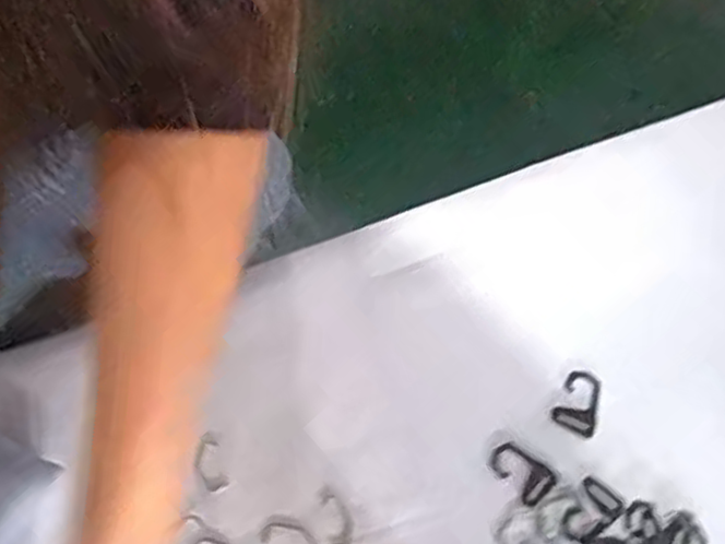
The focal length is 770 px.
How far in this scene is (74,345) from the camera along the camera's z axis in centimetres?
51.3

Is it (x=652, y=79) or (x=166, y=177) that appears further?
(x=652, y=79)

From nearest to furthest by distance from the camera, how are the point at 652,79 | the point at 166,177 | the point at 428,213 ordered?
the point at 166,177, the point at 428,213, the point at 652,79

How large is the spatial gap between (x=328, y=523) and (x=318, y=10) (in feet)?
3.653

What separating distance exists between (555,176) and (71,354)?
381mm

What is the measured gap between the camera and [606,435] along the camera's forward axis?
527 mm

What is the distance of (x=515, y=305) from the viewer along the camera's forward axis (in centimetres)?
56.0

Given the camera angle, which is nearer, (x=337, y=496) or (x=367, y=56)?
(x=337, y=496)

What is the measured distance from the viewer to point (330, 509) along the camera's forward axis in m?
0.501

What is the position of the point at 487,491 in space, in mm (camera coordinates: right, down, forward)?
(82, 144, 510)

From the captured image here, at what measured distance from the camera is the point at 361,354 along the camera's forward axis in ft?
1.748

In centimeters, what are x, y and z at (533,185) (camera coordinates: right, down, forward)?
(13.1, -6.7, 59.7)

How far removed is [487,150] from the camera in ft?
4.562

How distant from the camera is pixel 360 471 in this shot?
1.672 feet

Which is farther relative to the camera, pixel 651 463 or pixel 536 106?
pixel 536 106

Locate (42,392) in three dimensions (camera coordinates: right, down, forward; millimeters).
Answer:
(-212, 80, 504)

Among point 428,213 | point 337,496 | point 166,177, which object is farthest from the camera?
point 428,213

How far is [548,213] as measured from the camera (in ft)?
1.968

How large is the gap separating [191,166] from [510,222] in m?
0.353

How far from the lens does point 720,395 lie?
545 mm

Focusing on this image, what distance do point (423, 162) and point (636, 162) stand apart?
0.800 meters

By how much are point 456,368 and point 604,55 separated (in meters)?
0.990

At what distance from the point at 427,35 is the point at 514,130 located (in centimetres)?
23.4
